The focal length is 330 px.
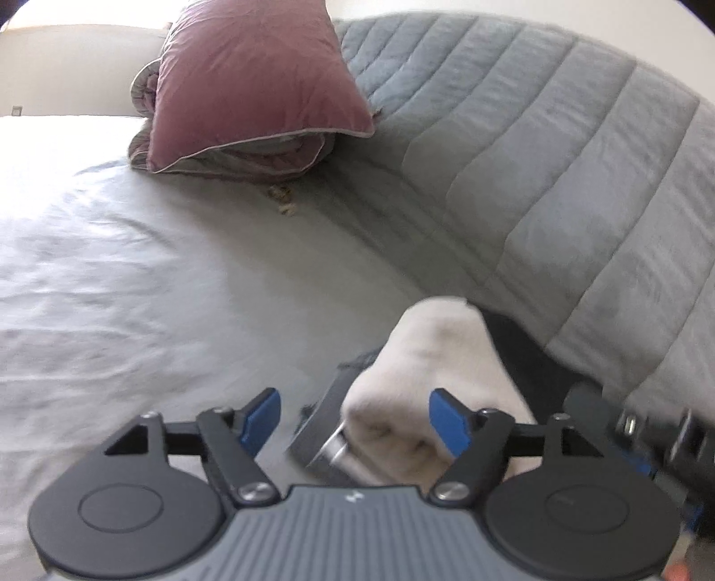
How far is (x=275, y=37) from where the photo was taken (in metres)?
0.41

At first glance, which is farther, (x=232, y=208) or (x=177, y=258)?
(x=232, y=208)

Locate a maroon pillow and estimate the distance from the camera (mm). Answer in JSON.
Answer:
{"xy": [255, 81], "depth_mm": 411}

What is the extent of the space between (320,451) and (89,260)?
33.0cm

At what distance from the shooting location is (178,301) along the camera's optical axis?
0.31m

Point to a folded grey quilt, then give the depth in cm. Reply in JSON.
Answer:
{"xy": [536, 157], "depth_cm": 42.2}

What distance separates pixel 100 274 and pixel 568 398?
0.45 m

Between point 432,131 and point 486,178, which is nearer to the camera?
point 486,178

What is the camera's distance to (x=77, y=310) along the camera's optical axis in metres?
0.24

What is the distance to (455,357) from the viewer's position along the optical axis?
8.20 inches

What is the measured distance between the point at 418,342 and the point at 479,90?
0.58 m

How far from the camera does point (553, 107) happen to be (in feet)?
1.36

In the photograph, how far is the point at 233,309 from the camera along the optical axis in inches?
13.34

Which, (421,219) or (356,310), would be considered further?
(421,219)

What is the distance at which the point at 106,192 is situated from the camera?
16.37 inches

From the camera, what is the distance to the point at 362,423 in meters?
0.17

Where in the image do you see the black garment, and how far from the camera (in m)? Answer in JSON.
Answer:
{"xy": [527, 358], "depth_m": 0.229}

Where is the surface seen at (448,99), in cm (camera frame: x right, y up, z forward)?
(19.1, 43.5, 55.5)

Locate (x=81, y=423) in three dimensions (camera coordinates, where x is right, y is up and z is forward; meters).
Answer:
(-0.199, -0.079, 0.173)

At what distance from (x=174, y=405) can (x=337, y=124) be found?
464 millimetres
